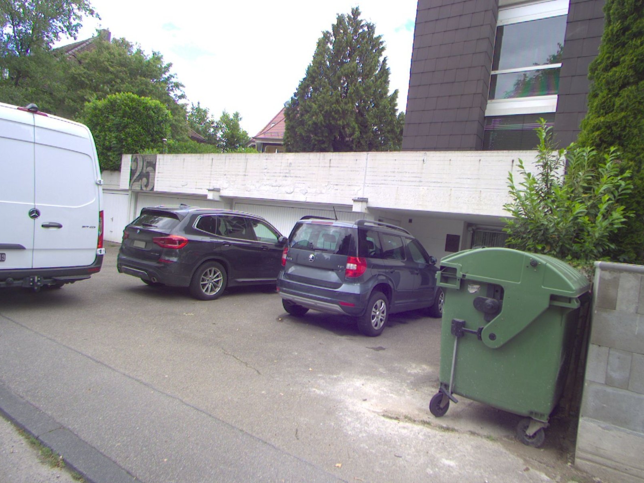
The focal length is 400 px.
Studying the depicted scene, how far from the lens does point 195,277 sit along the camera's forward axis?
7.14 metres

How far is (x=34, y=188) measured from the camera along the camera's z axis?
555cm

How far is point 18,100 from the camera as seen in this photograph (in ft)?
59.9

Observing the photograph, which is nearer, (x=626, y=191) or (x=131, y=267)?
(x=626, y=191)

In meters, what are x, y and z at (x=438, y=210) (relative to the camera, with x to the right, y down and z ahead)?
(2.63, -0.67, 8.84)

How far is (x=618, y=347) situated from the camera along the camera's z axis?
256 cm

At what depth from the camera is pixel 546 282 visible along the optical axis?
8.94 feet

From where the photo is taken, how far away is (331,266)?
5.72 metres

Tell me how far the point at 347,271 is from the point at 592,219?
301 cm

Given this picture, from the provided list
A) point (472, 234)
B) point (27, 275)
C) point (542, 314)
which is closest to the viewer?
point (542, 314)

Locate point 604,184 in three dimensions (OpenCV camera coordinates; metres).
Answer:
(2.98, -0.58, 4.02)

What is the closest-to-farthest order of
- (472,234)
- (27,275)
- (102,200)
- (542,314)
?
(542,314), (27,275), (102,200), (472,234)

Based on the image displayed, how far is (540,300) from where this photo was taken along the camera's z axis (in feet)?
8.98

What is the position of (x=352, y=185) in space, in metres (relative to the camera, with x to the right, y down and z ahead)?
(0.79, -1.38, 10.14)

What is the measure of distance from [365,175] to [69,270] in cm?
650

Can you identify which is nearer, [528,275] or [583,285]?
[528,275]

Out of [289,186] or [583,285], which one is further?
[289,186]

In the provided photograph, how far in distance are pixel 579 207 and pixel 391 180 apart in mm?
5654

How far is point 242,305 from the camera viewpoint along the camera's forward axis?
730cm

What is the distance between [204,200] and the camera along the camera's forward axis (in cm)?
1430

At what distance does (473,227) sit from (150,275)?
820 centimetres

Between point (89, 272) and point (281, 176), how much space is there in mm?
6240

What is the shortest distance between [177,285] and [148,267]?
585 millimetres
